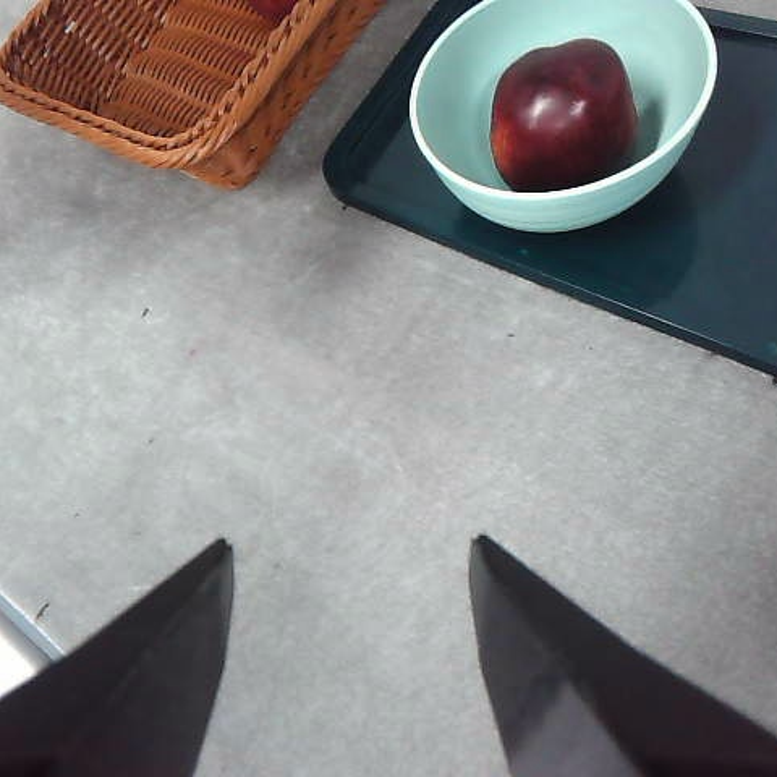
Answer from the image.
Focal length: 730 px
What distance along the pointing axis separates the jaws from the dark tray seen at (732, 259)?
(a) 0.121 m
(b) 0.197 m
(b)
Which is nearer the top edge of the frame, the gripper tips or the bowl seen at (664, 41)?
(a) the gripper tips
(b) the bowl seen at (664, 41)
(b)
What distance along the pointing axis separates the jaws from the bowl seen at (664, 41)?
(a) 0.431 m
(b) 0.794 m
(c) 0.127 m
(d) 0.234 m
(d)
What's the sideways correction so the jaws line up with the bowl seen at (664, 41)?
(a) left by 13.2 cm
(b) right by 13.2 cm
(b)
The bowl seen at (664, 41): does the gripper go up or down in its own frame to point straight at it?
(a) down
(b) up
(b)
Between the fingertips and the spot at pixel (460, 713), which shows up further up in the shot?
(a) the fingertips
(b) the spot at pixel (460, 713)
(a)
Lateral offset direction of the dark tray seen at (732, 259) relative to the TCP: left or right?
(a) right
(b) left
(a)
